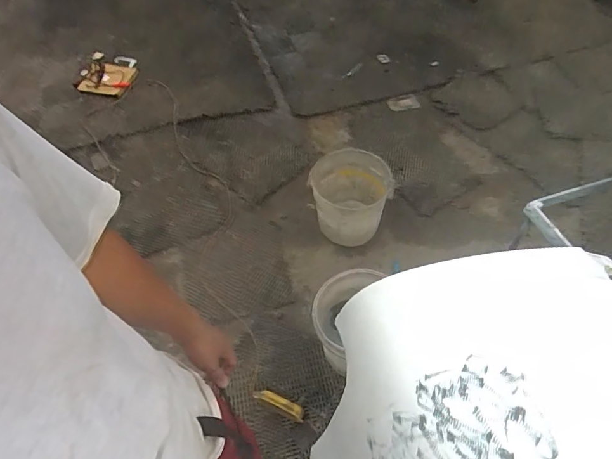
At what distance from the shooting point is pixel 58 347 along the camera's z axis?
25.0 centimetres

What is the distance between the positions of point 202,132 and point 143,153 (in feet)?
1.00

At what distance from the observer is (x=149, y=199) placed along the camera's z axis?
1907 millimetres

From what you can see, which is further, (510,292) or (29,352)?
(510,292)

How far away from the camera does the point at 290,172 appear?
193.0 centimetres

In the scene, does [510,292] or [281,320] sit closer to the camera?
[510,292]

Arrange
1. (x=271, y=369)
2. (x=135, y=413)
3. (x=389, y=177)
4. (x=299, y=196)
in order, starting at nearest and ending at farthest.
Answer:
1. (x=135, y=413)
2. (x=271, y=369)
3. (x=389, y=177)
4. (x=299, y=196)

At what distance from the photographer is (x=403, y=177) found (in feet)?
6.25

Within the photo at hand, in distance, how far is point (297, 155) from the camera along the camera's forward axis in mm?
1991

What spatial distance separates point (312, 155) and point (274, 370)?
101.6 cm

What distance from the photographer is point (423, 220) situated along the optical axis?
71.07 inches

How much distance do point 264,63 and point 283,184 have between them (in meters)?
0.92

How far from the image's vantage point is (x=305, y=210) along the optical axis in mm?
1794

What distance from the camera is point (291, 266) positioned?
1.68m

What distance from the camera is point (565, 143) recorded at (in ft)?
6.26

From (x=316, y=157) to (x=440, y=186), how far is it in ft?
2.06

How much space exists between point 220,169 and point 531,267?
166.3 centimetres

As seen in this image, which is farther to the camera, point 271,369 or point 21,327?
point 271,369

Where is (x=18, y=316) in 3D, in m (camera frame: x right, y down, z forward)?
(-0.153, 0.046, 0.230)

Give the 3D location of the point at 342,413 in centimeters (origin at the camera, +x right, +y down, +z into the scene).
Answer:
(7.1, 35.0, 75.7)

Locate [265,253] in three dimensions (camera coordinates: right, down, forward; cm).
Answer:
(-16.6, 10.3, 170.8)

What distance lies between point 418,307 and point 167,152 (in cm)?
176.1

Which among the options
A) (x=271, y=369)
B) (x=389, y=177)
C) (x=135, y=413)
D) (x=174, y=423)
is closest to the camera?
(x=135, y=413)
